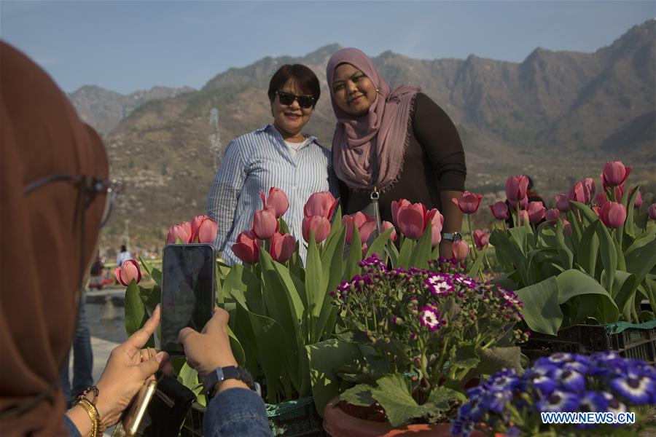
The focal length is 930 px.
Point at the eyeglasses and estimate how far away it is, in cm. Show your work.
Position in the image: (87, 189)
Edge pixels: (26, 185), (116, 197)
Apparent size = √((116 - 26)² + (197 - 185)²) = 91 px
Actual size ≈ 11.2 cm
Depth = focal length · actual size / apparent size = 930 · 11.2 / 91 = 114.5 cm
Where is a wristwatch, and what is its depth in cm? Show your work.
Position in the image: (224, 376)
Edge pixels: (202, 382), (250, 374)
Apparent size = √((250 - 202)² + (382 - 374)²) = 49 px
Actual size ≈ 6.8 cm
Depth = focal length · actual size / apparent size = 930 · 6.8 / 49 = 129.1 cm
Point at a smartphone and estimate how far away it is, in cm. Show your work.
Position in the image: (185, 291)
Edge pixels: (173, 355), (194, 245)
Apparent size = √((194 - 173)² + (355 - 245)²) = 112 px
Actual size ≈ 17.6 cm
Depth = focal length · actual size / apparent size = 930 · 17.6 / 112 = 146.1 cm
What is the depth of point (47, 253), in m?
1.115
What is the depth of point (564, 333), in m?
1.685
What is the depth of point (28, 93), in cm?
110.8
